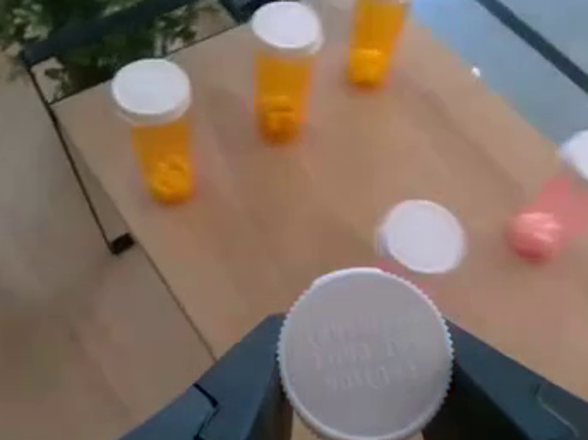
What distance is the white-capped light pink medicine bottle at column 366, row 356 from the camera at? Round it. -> About 3in.
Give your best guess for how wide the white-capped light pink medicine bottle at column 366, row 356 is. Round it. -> About 1in.
